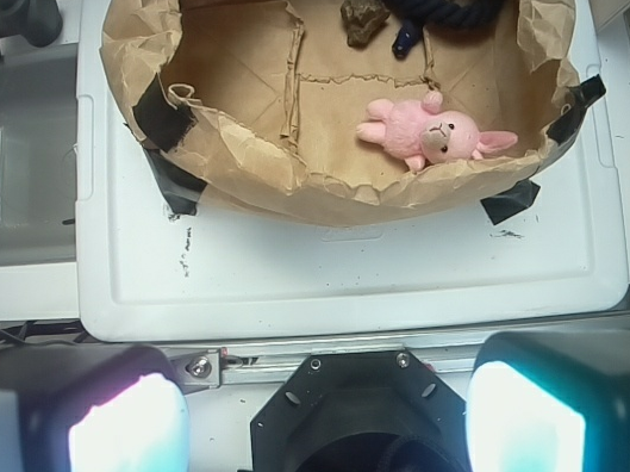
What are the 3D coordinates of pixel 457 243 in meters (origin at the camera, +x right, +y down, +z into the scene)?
(0.105, 0.006, 0.288)

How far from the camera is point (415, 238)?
0.289 metres

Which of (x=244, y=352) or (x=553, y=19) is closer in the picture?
(x=553, y=19)

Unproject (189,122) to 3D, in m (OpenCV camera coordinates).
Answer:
(-0.055, -0.050, 0.169)

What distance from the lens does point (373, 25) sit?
0.934 ft

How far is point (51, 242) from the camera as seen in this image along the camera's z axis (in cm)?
30.5

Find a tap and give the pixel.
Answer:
(32, 18)

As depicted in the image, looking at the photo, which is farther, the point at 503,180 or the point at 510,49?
the point at 510,49

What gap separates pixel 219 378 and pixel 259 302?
2.42 inches

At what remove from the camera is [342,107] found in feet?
0.978

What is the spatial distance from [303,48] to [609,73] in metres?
0.247

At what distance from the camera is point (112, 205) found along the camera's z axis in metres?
0.295

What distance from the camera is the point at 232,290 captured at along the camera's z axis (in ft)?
0.946

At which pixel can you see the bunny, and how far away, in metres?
(428, 136), 0.252 metres

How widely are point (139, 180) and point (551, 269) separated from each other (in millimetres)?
317

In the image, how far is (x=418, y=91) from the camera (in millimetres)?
298

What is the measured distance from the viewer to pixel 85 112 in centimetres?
30.1

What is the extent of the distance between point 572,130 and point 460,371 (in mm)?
181
